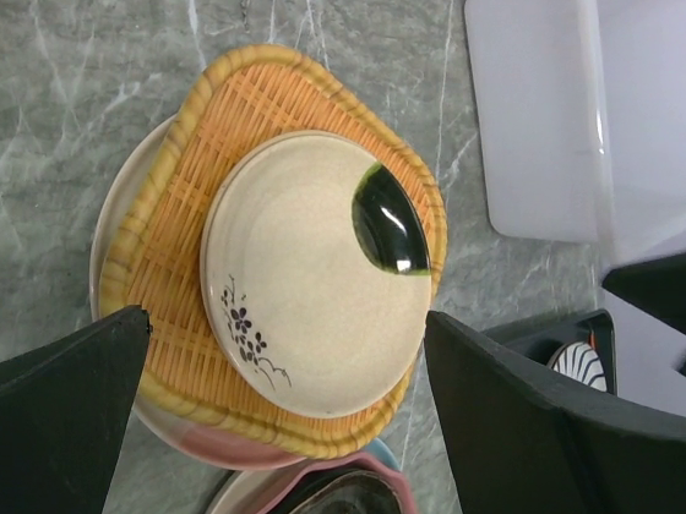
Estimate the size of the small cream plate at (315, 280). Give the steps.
Real size ~ 15.2 cm
Edge pixels: (263, 143), (368, 406)
Apparent size = sqrt((368 - 263)**2 + (406 - 143)**2) = 283 px
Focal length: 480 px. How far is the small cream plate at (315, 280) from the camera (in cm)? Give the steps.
Depth = focal length * real size / apparent size = 480 * 15.2 / 283 = 25.8 cm
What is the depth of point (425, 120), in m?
0.44
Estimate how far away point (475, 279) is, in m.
0.49
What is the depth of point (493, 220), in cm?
49.9
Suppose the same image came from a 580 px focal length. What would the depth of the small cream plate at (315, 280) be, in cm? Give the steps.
Depth = focal length * real size / apparent size = 580 * 15.2 / 283 = 31.2 cm
